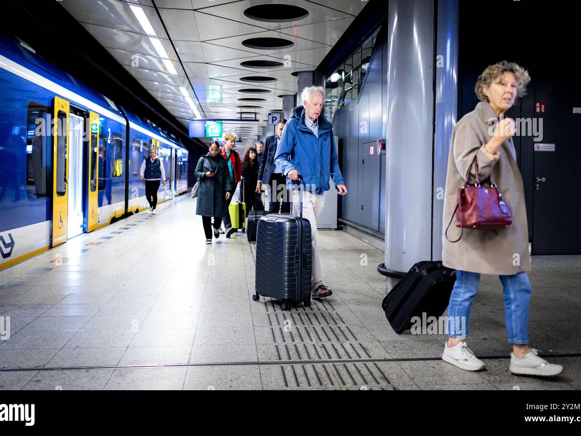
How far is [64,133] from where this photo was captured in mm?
7529

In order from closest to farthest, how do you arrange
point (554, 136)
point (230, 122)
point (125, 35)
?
point (554, 136) → point (125, 35) → point (230, 122)

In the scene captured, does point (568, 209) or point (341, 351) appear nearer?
point (341, 351)

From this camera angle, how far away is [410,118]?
5169mm

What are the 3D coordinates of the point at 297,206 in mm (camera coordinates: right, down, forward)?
(56, -95, 4500)

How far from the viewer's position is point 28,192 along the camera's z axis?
6.25 meters

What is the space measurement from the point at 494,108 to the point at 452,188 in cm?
47

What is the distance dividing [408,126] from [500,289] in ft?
5.80

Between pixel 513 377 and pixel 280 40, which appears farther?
pixel 280 40

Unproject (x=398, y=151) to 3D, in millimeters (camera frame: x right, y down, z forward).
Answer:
(1071, -659, 5247)

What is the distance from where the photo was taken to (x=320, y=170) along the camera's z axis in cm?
446

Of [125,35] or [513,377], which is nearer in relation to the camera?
[513,377]

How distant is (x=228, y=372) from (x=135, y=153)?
11230 mm

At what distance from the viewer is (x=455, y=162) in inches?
108

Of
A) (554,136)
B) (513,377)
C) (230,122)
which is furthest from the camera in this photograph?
(230,122)

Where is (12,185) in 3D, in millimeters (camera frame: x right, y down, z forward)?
(-3033, -355, 5768)

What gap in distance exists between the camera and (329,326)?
378 cm

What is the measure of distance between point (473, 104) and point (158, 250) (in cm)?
474

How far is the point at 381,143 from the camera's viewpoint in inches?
315

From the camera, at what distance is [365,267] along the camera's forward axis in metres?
6.22

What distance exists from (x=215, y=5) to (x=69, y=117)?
8.87 ft

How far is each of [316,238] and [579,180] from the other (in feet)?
15.8

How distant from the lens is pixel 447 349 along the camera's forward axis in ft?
9.79
